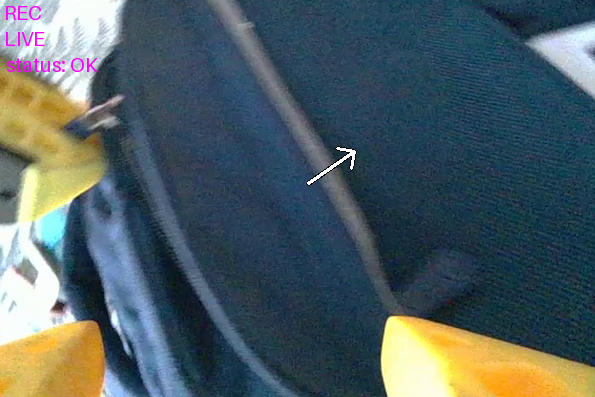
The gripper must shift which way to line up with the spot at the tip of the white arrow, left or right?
Right, I think.
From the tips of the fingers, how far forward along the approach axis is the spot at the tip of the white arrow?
That'd be 3.6 in.
